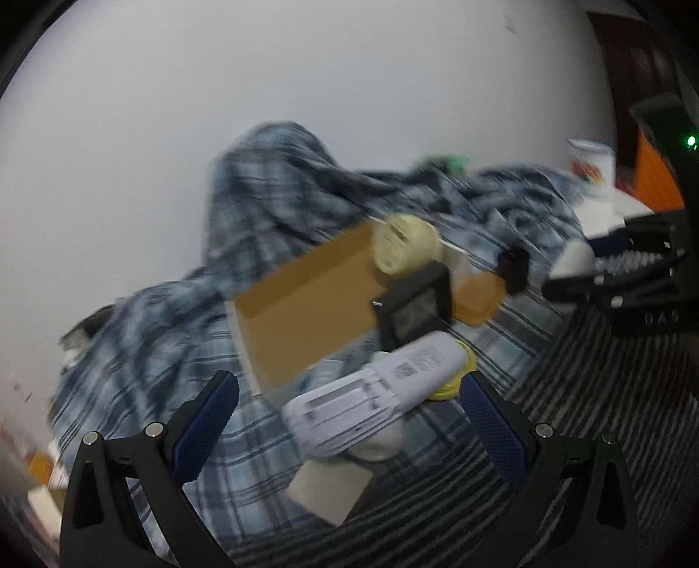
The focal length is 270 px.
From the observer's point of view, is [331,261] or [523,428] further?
[331,261]

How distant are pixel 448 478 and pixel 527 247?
0.27 m

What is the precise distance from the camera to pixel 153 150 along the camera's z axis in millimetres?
340

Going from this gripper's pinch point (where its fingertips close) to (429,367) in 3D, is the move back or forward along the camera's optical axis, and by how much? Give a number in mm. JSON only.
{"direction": "forward", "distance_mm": 41}

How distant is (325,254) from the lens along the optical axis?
381mm

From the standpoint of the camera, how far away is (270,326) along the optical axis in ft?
1.09

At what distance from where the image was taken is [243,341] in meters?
0.27

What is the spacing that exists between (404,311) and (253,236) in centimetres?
26.5

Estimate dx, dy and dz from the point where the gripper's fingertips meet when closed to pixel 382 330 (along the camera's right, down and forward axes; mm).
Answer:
(26, -7, 73)

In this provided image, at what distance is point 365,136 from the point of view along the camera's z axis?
529 millimetres

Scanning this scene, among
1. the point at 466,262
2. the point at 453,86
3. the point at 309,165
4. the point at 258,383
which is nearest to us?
the point at 258,383

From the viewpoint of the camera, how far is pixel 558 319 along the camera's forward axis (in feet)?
0.64

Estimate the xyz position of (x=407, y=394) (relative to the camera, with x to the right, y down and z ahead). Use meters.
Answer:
(0.035, 0.059, 0.148)

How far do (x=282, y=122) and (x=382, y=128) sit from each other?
28.5 centimetres

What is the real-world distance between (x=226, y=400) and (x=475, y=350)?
0.20 meters

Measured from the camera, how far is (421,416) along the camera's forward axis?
0.605 feet

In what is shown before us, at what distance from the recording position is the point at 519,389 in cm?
15.8

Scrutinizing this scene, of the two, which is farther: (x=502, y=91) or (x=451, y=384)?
(x=502, y=91)

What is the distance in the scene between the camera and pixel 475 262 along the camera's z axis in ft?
0.99

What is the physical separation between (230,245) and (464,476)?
1.221 feet

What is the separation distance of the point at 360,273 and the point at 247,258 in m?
0.17

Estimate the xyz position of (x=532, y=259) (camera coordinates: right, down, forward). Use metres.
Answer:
(0.214, -0.041, 0.259)

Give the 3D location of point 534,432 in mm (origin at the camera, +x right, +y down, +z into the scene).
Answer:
(56, 42, 59)

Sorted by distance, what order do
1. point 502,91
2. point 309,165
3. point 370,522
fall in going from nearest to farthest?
point 370,522 → point 309,165 → point 502,91

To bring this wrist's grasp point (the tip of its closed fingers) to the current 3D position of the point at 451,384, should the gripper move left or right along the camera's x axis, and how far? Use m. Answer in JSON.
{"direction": "right", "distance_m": 0.077}

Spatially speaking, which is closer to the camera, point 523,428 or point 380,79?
point 523,428

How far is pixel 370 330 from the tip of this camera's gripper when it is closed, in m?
0.10
